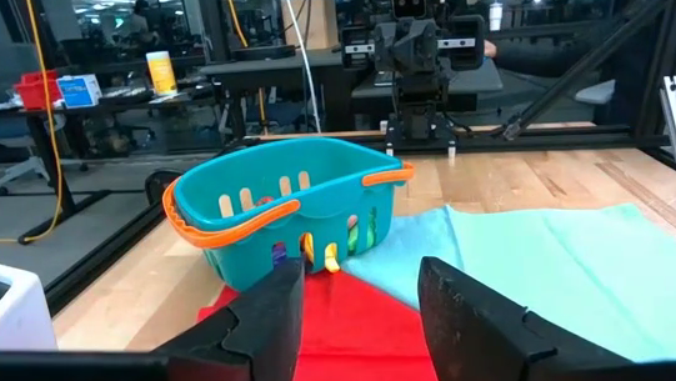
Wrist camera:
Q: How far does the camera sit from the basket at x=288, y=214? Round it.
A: 13 in
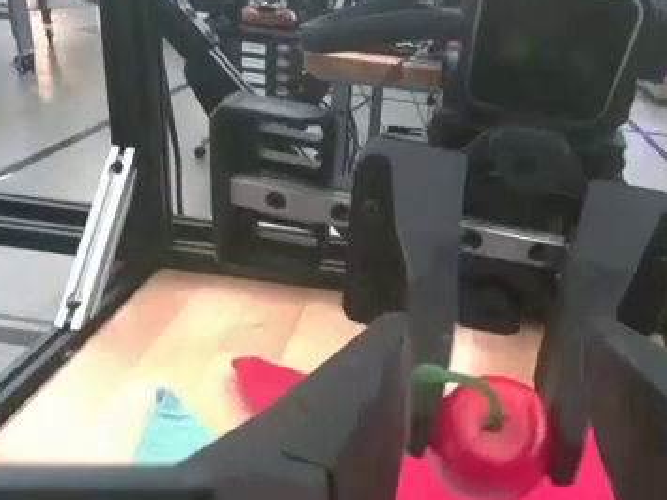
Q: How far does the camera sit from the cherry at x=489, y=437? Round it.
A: 5 in
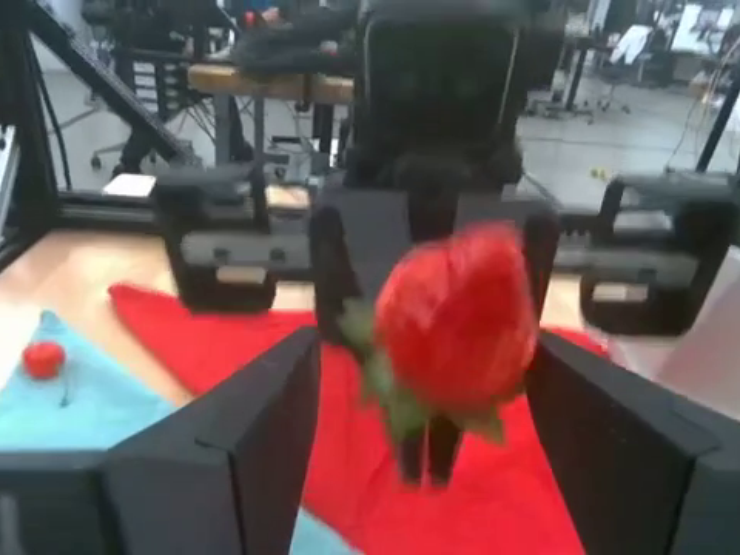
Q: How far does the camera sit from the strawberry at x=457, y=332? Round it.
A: 4 in
